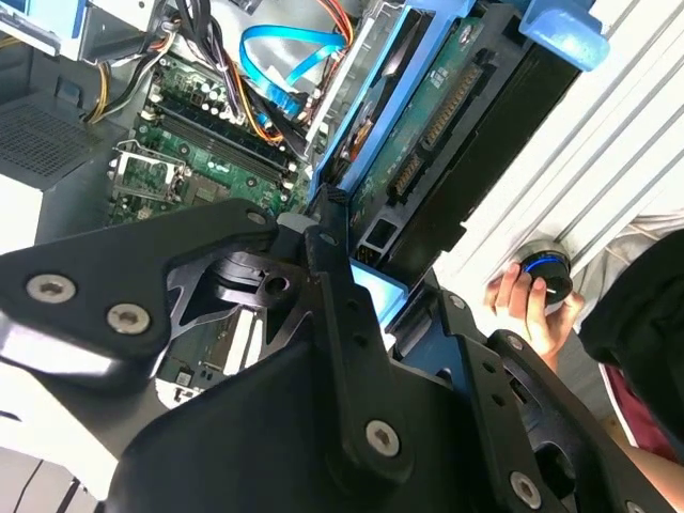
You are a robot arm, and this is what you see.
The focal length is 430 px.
Operator: How far is the surface at (253,28) from me, looking through this camera? [m] Round it.
Robot: 0.27
Operator: Of the surface at (508,393) and the surface at (259,426), which one is farther from the camera?
Robot: surface at (508,393)
Operator: What's the difference between how far the surface at (198,144) is and how far the surface at (18,394) is from the camera? [m] Round it.
Robot: 0.36
Operator: The surface at (198,144) from the surface at (18,394), distance? [m] Round it.
Robot: 0.40
